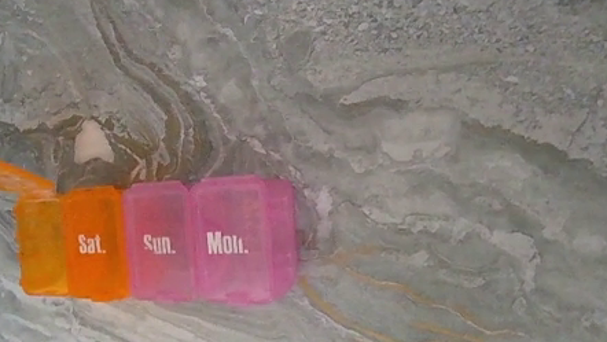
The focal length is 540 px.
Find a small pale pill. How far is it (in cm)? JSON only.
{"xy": [92, 139], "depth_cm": 21.8}
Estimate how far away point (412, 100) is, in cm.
16.4
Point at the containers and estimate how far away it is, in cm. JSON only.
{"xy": [159, 241], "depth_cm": 17.7}
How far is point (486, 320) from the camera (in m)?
0.16
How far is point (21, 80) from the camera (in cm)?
23.4
